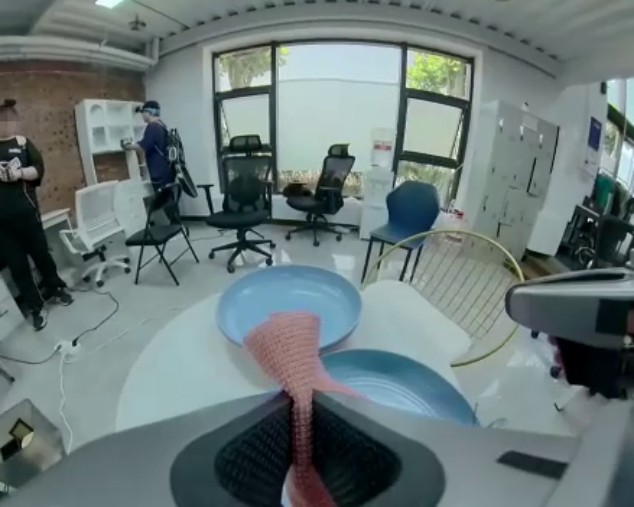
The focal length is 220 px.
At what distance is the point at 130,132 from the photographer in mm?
2156

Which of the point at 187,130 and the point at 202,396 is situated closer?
the point at 202,396

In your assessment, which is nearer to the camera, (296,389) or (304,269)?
(296,389)

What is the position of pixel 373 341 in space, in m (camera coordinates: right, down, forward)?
(0.096, 0.145, 0.342)

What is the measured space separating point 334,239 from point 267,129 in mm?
1802

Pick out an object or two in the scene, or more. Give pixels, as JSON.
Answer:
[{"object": "cloth", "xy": [295, 350]}]

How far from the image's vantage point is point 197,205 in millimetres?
3051

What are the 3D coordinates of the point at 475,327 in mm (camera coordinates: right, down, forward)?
(1171, 503, 1360)

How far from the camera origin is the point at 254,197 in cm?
208.2

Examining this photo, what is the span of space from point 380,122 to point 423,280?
205.6 centimetres

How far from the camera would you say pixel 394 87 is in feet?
7.861

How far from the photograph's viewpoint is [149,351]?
10.76 inches

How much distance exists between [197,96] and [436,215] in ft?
10.590

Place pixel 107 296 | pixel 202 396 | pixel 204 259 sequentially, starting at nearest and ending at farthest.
pixel 202 396
pixel 107 296
pixel 204 259

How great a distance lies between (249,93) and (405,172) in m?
2.360

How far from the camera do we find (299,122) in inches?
107.52

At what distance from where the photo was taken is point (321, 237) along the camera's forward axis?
2613mm

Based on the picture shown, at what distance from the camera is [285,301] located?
41.3cm
